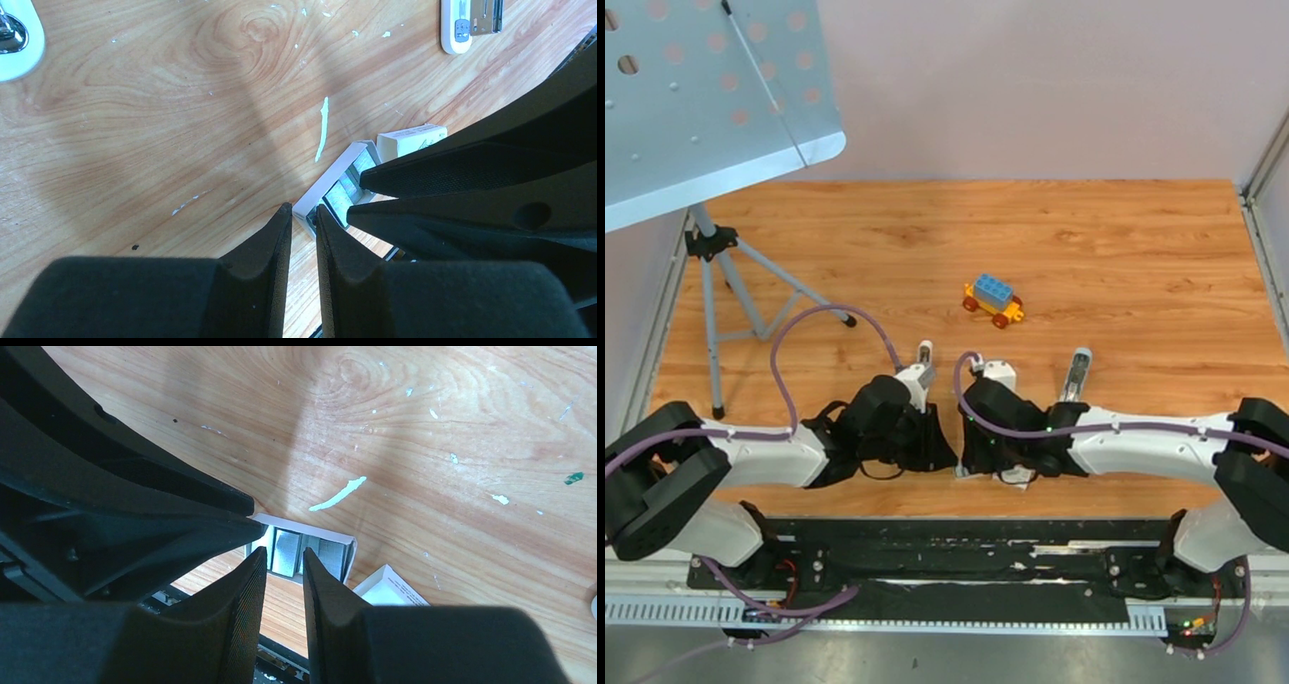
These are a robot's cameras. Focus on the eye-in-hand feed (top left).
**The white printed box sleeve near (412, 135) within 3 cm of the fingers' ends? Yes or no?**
No

